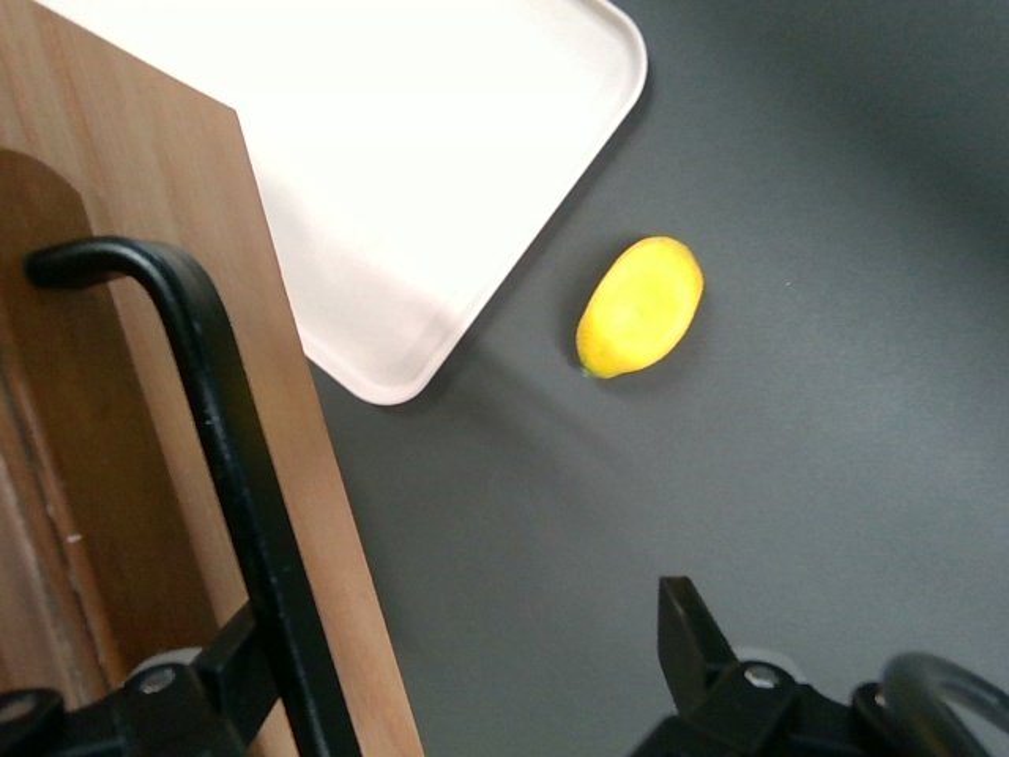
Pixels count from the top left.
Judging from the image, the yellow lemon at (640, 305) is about 9 cm long.
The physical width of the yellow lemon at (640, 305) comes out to 5 cm.
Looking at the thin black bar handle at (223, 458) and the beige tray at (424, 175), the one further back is the beige tray.
